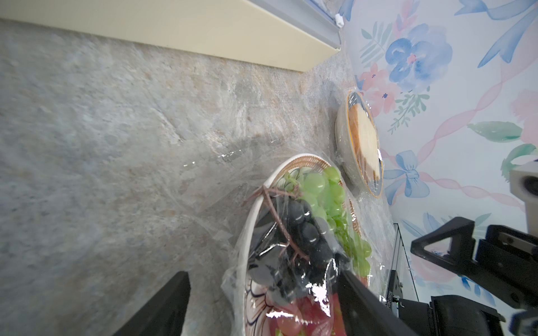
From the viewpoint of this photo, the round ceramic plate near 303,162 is 0.164 m away.
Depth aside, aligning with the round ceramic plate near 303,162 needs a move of 0.033 m right and 0.020 m up.
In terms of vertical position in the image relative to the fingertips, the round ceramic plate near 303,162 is further up.
